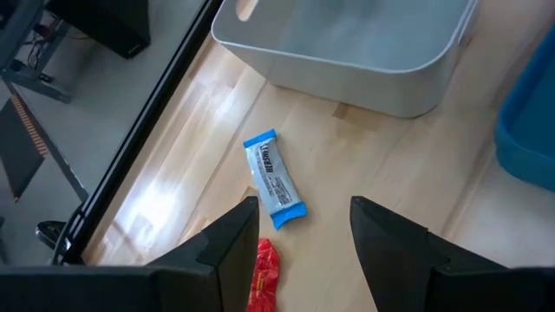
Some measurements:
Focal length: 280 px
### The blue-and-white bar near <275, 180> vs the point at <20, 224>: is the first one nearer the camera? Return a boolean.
true

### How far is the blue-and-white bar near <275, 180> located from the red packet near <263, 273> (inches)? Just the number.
3.1

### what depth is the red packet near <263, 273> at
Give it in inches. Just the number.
9.2

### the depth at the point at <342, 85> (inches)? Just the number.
8.3

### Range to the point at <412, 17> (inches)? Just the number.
9.7

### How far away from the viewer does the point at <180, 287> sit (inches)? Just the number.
1.7

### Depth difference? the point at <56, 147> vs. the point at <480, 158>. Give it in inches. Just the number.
82.8

